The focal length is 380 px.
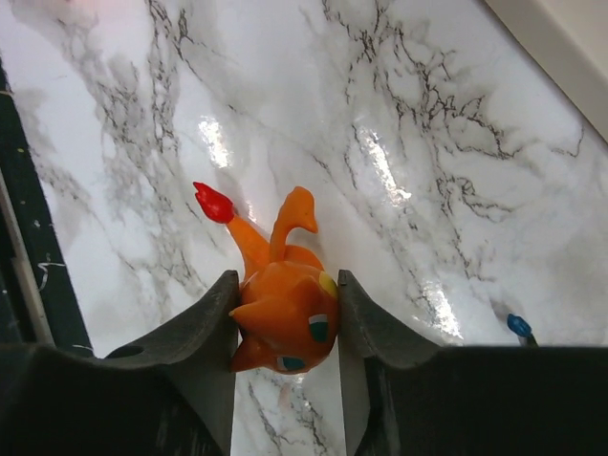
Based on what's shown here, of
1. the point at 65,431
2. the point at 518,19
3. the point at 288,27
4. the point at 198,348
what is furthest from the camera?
the point at 288,27

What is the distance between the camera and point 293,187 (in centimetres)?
18.0

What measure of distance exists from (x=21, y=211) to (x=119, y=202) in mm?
59

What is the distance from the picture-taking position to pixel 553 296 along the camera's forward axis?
16.4 centimetres

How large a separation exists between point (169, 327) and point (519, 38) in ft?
0.57

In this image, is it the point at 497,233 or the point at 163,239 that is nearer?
the point at 497,233

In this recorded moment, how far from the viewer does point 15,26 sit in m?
0.20

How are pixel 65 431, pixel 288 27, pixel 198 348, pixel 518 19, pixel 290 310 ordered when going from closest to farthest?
pixel 65 431 < pixel 198 348 < pixel 290 310 < pixel 518 19 < pixel 288 27

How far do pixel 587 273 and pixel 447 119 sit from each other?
0.299 feet

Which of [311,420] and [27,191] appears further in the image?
[27,191]

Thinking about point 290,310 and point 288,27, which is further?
point 288,27

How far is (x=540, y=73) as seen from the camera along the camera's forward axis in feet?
0.54

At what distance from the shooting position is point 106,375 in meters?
0.04

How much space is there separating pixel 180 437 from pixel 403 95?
15.9 centimetres

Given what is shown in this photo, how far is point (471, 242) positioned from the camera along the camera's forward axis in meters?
0.17

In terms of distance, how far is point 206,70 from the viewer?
0.18m

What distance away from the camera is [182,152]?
187mm

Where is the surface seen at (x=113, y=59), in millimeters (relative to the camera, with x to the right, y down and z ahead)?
(-98, -87, 192)

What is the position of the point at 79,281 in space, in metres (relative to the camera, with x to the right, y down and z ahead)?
(-0.118, 0.028, 0.196)

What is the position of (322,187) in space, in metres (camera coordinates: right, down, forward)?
(0.009, -0.019, 0.178)

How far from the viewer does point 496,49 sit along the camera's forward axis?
0.545 ft

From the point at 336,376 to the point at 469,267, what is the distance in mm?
80

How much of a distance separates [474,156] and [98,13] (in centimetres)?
20.1
